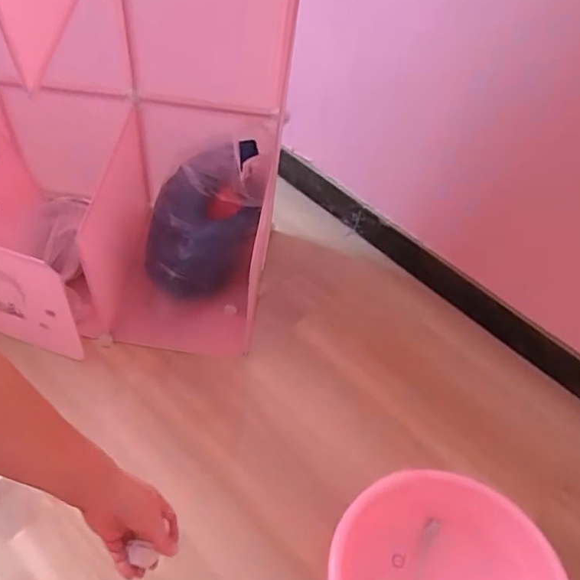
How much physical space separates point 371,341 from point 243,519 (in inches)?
23.36

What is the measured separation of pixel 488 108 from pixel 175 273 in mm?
725

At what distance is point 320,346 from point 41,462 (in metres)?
1.05

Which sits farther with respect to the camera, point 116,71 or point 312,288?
point 312,288

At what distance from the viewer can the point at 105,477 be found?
455mm

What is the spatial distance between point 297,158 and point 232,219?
42.9 cm

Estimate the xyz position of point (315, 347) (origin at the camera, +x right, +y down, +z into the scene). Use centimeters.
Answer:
(6.2, 15.3, 142.2)

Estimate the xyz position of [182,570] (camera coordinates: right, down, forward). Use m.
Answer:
(-0.203, 0.534, 0.977)

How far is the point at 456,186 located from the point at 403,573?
0.84 meters

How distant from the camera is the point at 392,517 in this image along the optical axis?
3.347ft

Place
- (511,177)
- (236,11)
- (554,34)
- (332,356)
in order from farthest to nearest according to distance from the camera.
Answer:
(332,356)
(511,177)
(236,11)
(554,34)

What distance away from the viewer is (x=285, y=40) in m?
1.15

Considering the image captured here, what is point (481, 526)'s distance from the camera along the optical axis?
1.03 meters

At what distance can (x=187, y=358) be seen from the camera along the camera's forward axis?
4.366 ft

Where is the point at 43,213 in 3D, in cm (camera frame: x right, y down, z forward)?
(-60.0, -18.6, 128.8)

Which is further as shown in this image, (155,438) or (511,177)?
(511,177)

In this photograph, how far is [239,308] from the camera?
4.400 ft

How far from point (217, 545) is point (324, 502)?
22.8cm

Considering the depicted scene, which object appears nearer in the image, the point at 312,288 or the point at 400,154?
the point at 400,154

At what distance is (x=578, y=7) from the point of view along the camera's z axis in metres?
0.84

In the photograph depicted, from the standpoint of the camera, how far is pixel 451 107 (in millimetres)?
1130

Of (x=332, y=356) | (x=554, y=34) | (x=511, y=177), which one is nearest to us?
(x=554, y=34)

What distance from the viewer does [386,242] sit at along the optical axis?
1546 millimetres
